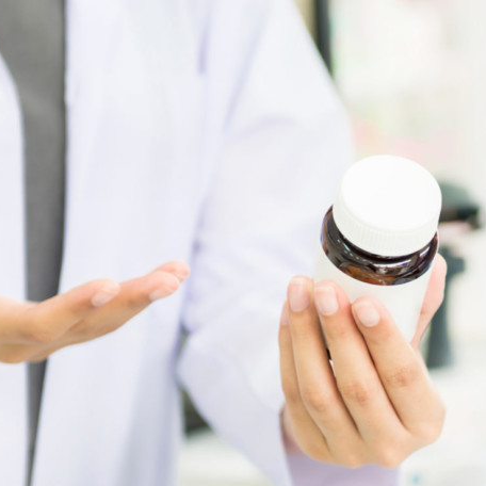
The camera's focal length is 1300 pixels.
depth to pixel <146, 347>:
808 millimeters.
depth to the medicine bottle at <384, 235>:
540 millimeters.
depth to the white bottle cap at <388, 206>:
549 millimeters.
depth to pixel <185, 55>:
812 millimeters.
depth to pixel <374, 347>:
576 millimeters.
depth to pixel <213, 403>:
795 millimeters.
